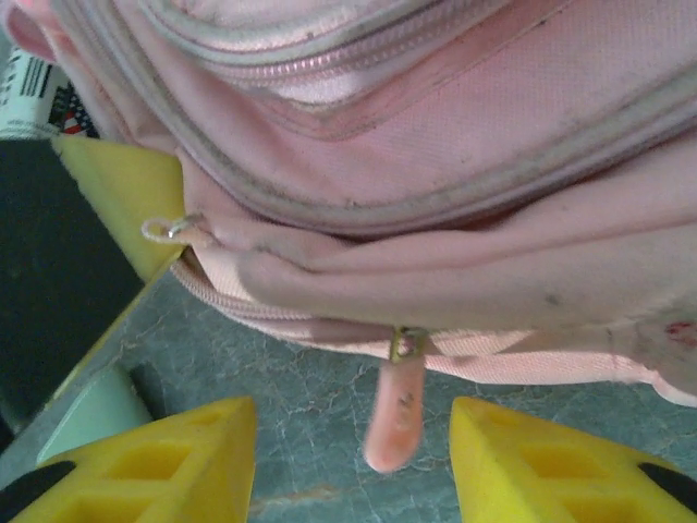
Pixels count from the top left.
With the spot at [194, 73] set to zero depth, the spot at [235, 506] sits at -2.1 centimetres.
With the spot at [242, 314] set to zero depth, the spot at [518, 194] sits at -2.4 centimetres.
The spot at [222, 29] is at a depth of 8.7 centimetres.
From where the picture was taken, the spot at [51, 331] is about 8.2 centimetres away.
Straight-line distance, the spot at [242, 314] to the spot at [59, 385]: 3.9 centimetres.
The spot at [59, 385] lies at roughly 8.1 centimetres from the camera.
